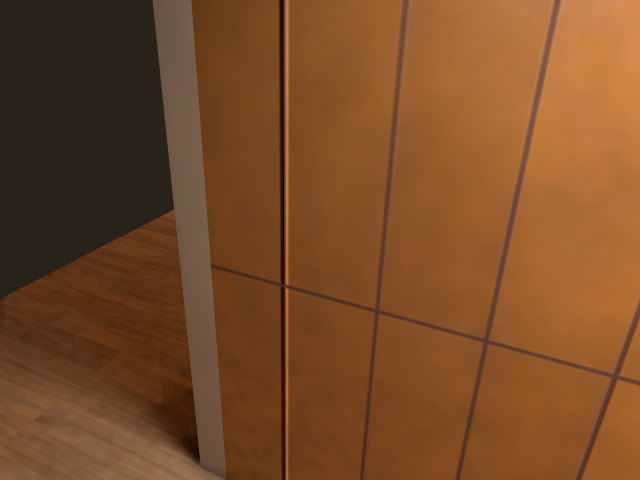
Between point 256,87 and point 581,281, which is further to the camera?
point 256,87

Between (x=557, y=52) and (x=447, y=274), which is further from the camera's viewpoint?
(x=447, y=274)

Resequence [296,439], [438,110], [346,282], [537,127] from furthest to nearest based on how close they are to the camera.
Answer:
[296,439]
[346,282]
[438,110]
[537,127]

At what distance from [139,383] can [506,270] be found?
1216mm

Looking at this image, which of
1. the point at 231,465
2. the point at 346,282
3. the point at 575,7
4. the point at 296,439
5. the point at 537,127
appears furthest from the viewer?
the point at 231,465

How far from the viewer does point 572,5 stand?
23.23 inches

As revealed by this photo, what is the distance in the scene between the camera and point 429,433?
0.929 metres

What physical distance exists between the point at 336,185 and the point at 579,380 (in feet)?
1.535

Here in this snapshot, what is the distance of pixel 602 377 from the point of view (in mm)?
748

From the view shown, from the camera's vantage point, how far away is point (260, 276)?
95.5 centimetres

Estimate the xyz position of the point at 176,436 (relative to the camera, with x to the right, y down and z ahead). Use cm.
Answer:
(-38.5, 52.7, 137.9)

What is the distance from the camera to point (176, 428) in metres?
1.404

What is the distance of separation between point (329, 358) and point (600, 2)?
2.258ft

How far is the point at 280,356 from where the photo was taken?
3.329ft

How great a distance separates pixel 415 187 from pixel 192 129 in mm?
401

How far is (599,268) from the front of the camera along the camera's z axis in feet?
2.266

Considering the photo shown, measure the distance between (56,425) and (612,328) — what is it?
137.2 centimetres

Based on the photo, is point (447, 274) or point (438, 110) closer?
point (438, 110)

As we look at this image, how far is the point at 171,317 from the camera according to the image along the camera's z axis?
1.871 m

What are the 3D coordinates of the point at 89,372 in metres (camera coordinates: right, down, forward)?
(-0.715, 0.411, 1.595)

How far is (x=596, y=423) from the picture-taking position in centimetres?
78.1

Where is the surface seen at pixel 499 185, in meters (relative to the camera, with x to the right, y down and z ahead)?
(0.246, -0.075, 0.704)

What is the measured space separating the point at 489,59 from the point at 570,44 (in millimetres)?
92
